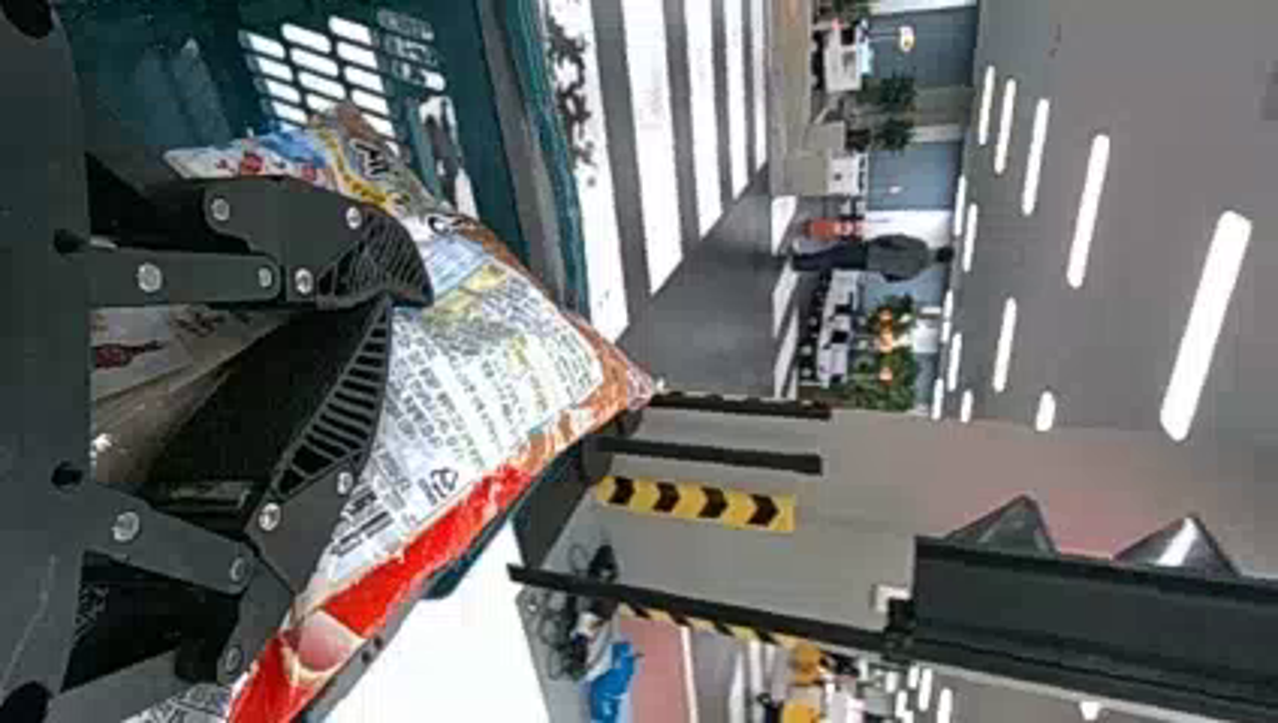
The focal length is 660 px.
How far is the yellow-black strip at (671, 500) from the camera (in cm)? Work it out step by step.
Actual size ≈ 78.3 cm
Edges: (597, 491), (795, 515)
Apparent size = √((795 - 597)² + (515 - 491)²) = 199 px
Depth = focal length × actual size / apparent size = 660 × 78.3 / 199 = 259.7 cm
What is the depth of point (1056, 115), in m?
6.771
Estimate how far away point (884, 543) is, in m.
2.318
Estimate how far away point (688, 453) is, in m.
2.395
